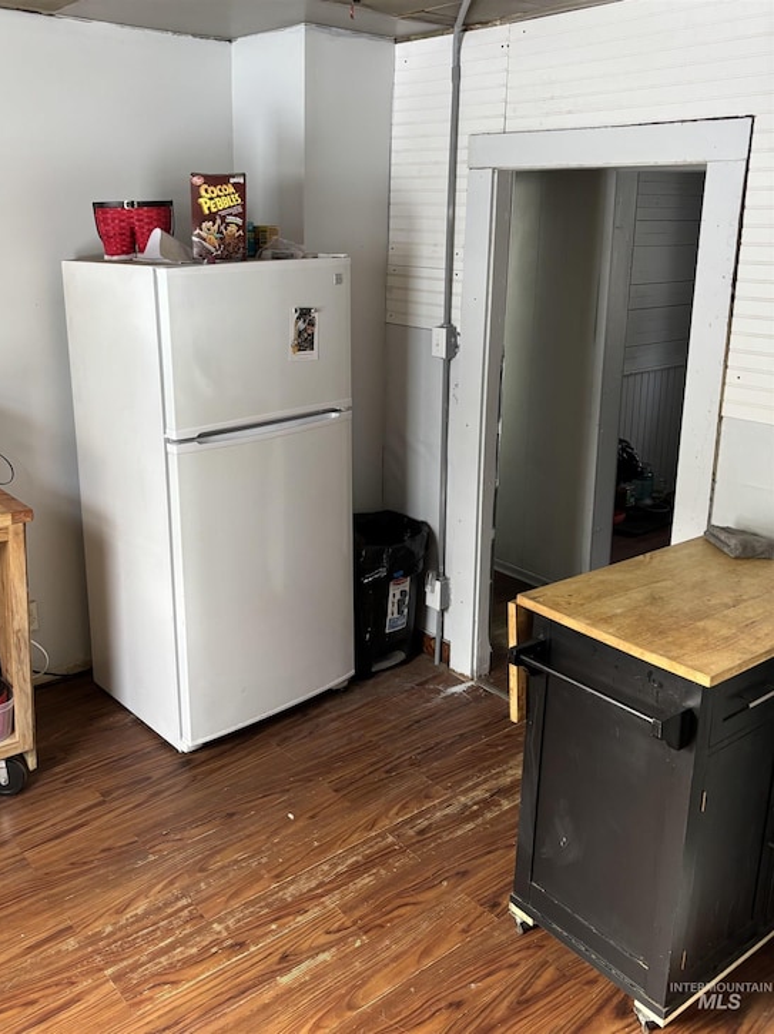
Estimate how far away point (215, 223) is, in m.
2.807
